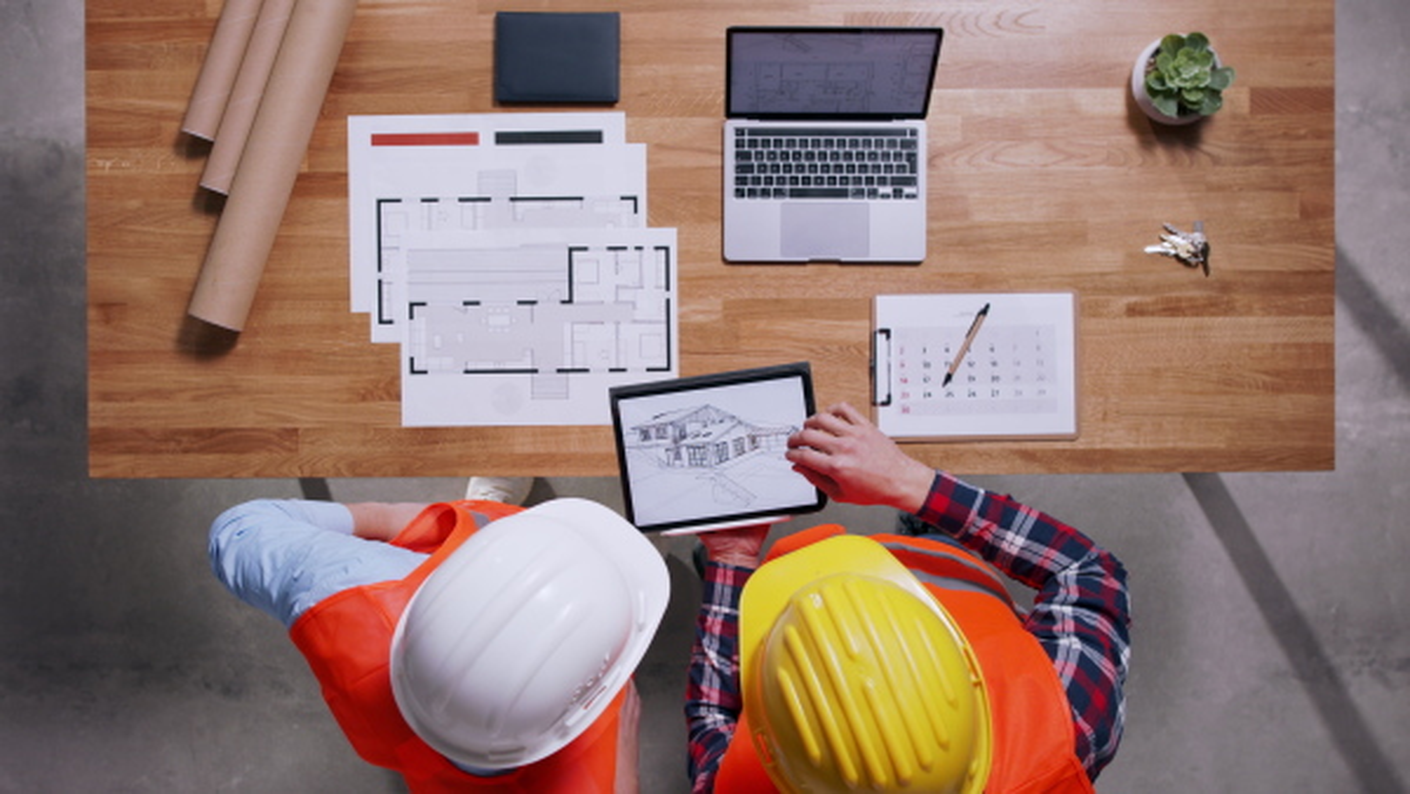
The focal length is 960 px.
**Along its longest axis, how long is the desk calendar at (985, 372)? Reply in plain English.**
It measures roughly 1.0 feet.

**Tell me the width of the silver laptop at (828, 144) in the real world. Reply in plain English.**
Best guess: 1.0 feet.

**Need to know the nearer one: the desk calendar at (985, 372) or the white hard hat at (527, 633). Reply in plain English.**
The white hard hat, I think.

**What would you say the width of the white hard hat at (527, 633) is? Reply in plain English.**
Maybe 0.8 feet.

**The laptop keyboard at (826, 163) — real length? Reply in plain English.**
0.9 feet, roughly.

